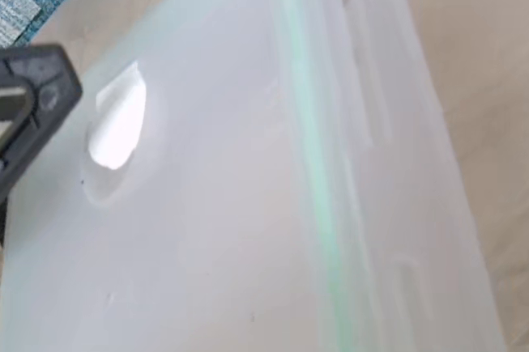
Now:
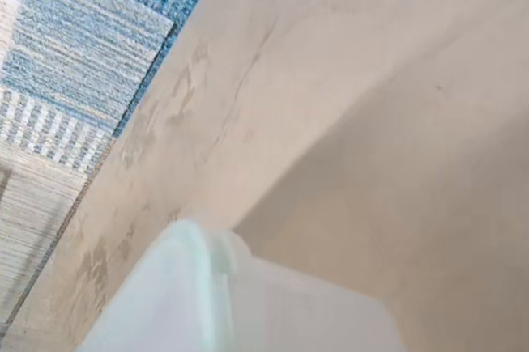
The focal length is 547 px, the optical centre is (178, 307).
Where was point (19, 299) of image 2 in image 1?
out of view
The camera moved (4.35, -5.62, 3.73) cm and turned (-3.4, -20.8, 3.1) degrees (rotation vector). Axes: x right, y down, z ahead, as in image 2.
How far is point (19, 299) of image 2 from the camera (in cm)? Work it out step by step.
Match in image 1: out of view, so can't triangulate
Estimated depth ≈ 81.2 cm
